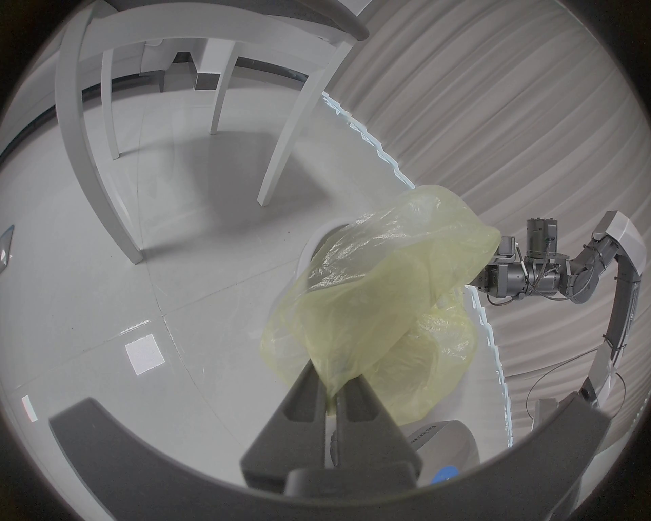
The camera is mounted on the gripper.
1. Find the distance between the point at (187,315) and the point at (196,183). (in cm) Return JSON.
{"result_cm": 33.7}
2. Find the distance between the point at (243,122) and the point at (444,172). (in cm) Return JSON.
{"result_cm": 123.4}
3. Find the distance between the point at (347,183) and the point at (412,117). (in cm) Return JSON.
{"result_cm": 91.7}
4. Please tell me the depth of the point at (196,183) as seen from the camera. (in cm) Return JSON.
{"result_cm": 37.4}
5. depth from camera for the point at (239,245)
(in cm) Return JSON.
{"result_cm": 37.9}
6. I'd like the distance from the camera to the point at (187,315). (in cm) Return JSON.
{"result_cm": 26.5}
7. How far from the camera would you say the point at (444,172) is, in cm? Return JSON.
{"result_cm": 98.7}
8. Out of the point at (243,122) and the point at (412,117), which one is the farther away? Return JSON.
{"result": "point at (412,117)"}
